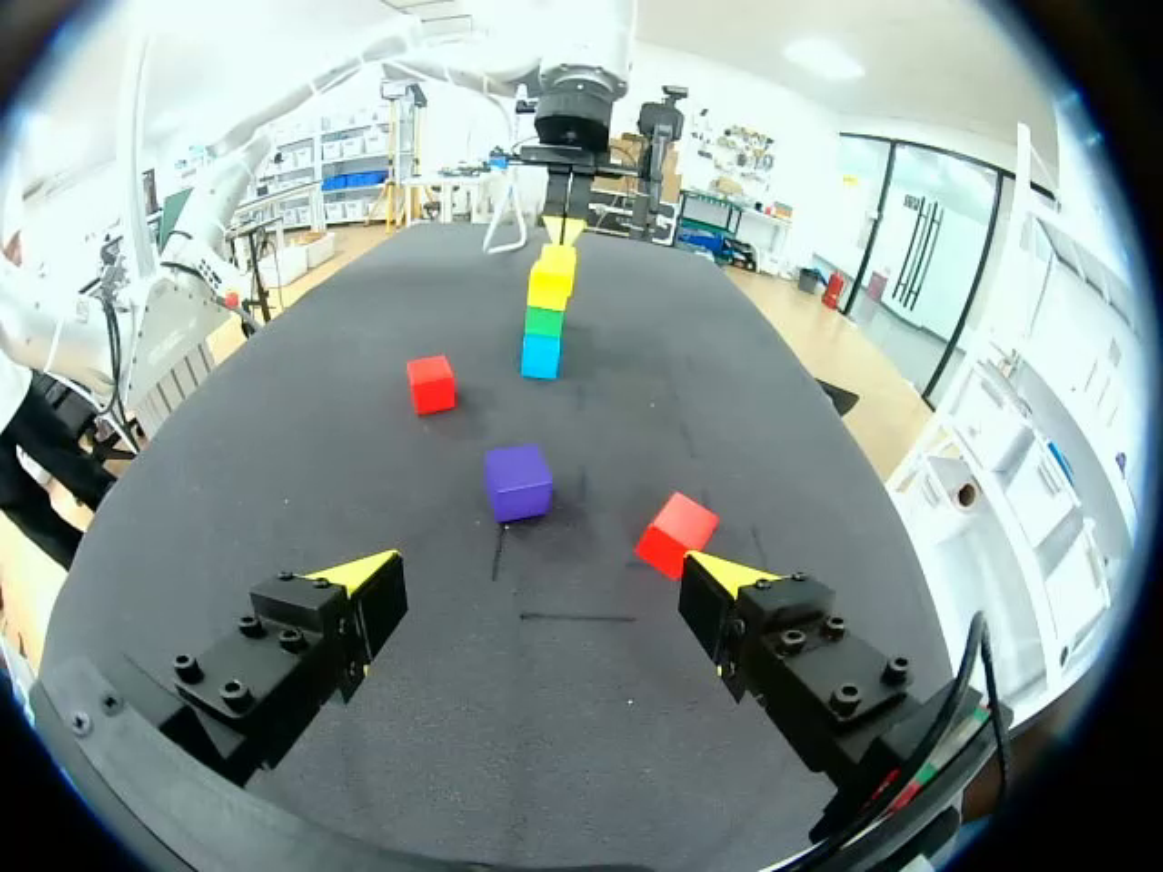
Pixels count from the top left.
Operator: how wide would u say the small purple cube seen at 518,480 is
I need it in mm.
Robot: About 34 mm.
